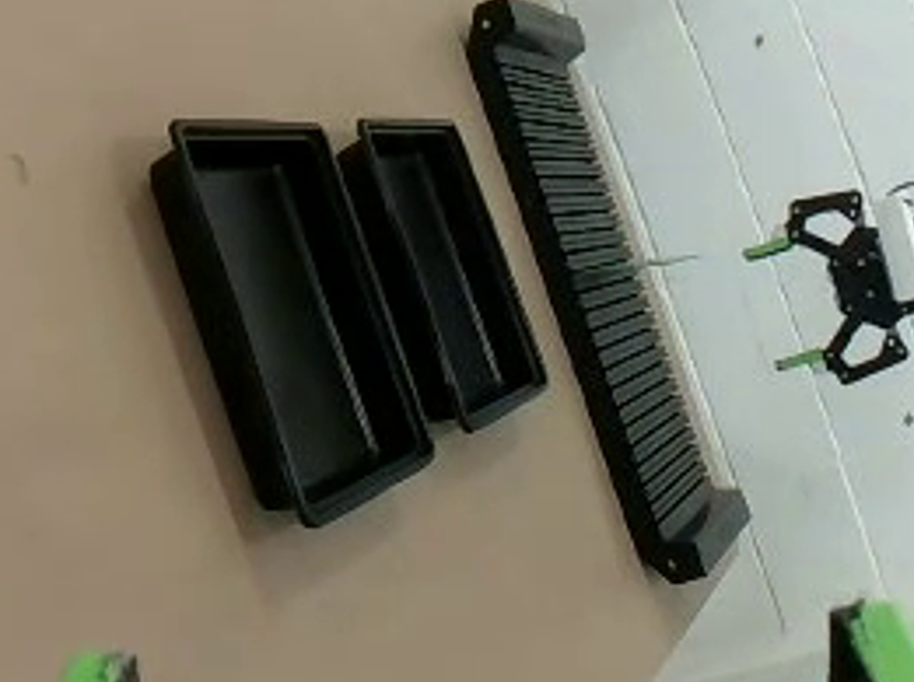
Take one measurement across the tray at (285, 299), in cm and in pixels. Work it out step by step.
Actual size ≈ 19.0 cm
Opposite edges: (223, 122), (356, 506)
Apparent size = √((356 - 223)² + (506 - 122)²) = 406 px
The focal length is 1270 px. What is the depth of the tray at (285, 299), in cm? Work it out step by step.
Distance from the camera = focal length × actual size / apparent size = 1270 × 19.0 / 406 = 59.4 cm
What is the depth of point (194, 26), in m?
0.636
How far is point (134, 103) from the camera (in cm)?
56.8
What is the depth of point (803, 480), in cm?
213.3
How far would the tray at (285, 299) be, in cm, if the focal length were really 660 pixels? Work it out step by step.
Distance from the camera = focal length × actual size / apparent size = 660 × 19.0 / 406 = 30.9 cm
